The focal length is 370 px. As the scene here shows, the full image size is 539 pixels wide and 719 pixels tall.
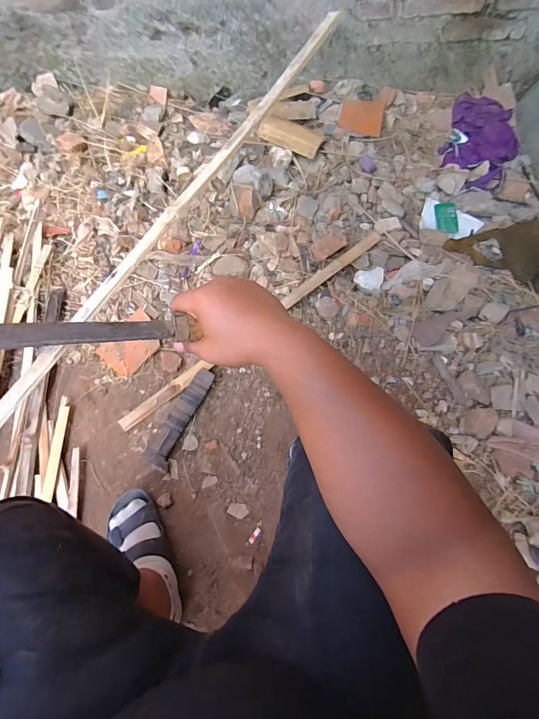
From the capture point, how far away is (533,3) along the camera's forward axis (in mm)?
1002

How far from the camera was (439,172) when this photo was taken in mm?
1080

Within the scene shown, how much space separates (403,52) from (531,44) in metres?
0.364

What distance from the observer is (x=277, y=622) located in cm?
37.1

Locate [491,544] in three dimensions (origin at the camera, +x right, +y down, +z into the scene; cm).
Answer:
(15.7, 13.1, 26.2)

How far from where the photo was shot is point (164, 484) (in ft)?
2.612

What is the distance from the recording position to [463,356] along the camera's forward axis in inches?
33.60

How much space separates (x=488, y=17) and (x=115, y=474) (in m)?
1.540

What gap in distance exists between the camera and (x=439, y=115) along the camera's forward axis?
44.88 inches

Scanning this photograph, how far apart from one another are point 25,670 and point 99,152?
48.71 inches

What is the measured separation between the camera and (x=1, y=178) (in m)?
1.090

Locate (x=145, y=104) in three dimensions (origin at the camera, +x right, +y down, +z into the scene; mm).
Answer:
(-393, -806, 1173)

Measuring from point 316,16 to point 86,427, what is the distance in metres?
1.243

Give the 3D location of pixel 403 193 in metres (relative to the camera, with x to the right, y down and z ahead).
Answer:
(0.384, -0.478, 1.064)

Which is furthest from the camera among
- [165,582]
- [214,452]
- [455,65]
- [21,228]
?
[455,65]

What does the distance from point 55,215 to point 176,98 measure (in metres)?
0.565

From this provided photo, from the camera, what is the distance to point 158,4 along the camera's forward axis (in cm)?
103.1

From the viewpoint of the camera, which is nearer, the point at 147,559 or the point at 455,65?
the point at 147,559

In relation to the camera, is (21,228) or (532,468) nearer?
(532,468)

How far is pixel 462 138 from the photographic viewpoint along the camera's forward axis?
1.096 m

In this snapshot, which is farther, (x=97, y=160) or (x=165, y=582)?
(x=97, y=160)

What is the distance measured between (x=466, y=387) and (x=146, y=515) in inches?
28.59

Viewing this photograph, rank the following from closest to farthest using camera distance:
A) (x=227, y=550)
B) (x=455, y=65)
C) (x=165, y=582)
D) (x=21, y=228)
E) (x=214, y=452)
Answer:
(x=165, y=582) → (x=227, y=550) → (x=214, y=452) → (x=21, y=228) → (x=455, y=65)
